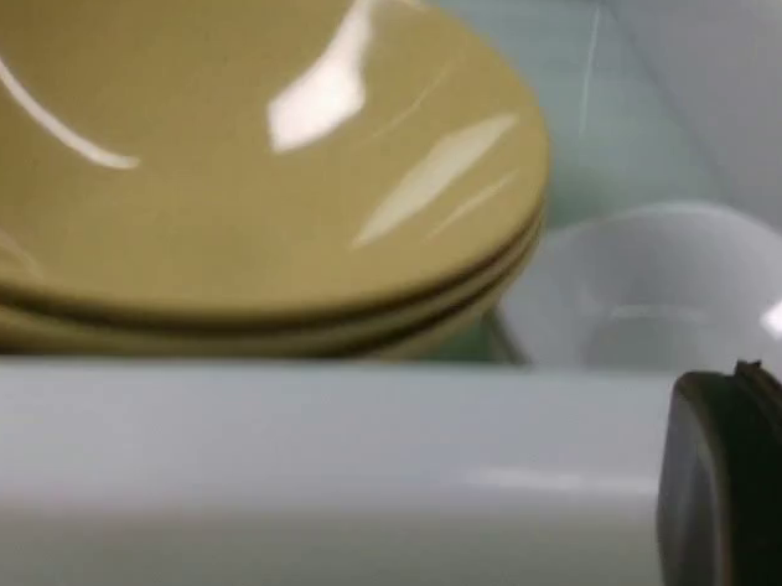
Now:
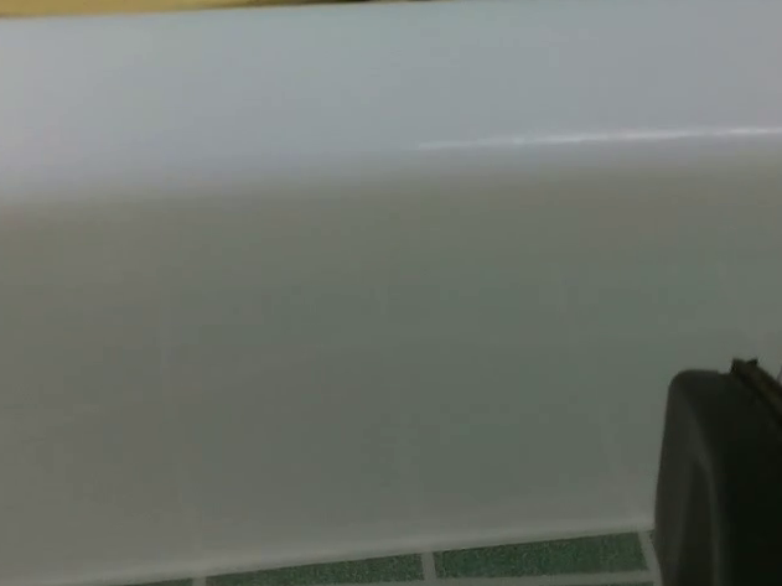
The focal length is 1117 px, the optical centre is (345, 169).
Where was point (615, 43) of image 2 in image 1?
[620, 447]
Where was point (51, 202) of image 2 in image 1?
[209, 555]
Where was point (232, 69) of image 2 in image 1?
[339, 451]
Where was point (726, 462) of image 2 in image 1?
on the gripper
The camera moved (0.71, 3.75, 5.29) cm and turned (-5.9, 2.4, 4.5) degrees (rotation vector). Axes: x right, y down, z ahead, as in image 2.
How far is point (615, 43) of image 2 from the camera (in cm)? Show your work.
In image 1: (620, 447)
Lens distortion: small
Corrected for the turn = (620, 447) rotated by (5.9, -2.4, -4.5) degrees = (582, 306)
Parallax in y = 306 - 43 = 263 px
Pixels from centre = 306 - 169 = 137 px
Depth = (focal length * move down - pixels from centre * move ahead) / parallax = (1117 * 3.75 - 137 * 5.29) / 263 = (4188.75 - 724.73) / 263 = 3464.02 / 263 = 13.2 cm
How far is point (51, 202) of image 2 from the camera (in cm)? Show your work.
In image 1: (209, 555)
Lens distortion: small
Corrected for the turn = (209, 555) rotated by (5.9, -2.4, -4.5) degrees = (192, 443)
Parallax in y = 443 - 202 = 241 px
Pixels from centre = 443 - 169 = 274 px
Depth = (focal length * move down - pixels from centre * move ahead) / parallax = (1117 * 3.75 - 274 * 5.29) / 241 = (4188.75 - 1449.46) / 241 = 2739.29 / 241 = 11.4 cm
